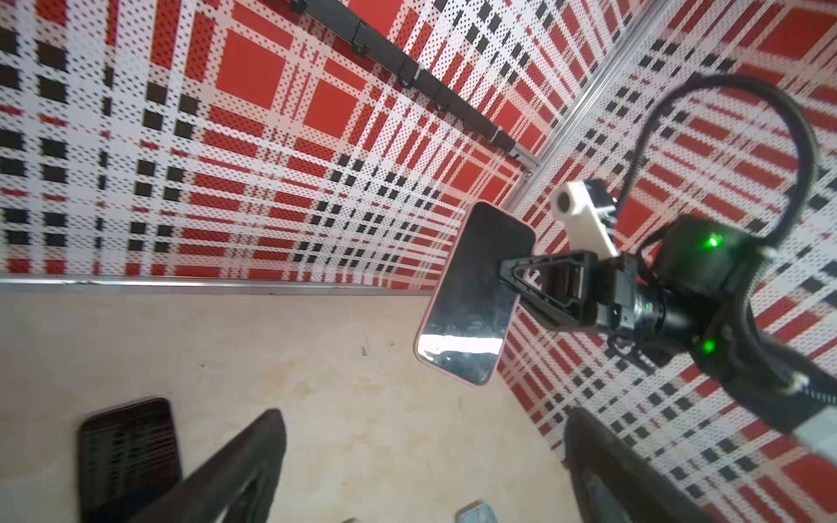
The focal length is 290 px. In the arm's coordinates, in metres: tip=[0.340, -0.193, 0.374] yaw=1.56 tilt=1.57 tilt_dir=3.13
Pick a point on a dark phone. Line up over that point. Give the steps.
Dark phone: at (463, 327)
Where the gripper would land: below the picture
Gap right in the picture: about 0.068 m
Gap up in the picture: about 0.142 m
Picture right, in the arm's axes = (cos(yaw), sin(yaw)) = (cos(1.56), sin(1.56)) = (0.011, 1.000)
Picture up, in the arm's axes = (-sin(yaw), cos(yaw)) = (-1.000, 0.011)
Move = gap right * picture right + gap up * picture up = 0.068 * (0.011, 1.000) + 0.142 * (-1.000, 0.011) = (-0.141, 0.070) m
Goal = tip + move = (0.340, -0.193) + (-0.141, 0.070) = (0.199, -0.123) m
Length of the move = sqrt((-0.141)^2 + 0.070^2) = 0.157 m
Lined up already (within 0.02 m)? 0.157 >= 0.02, so no
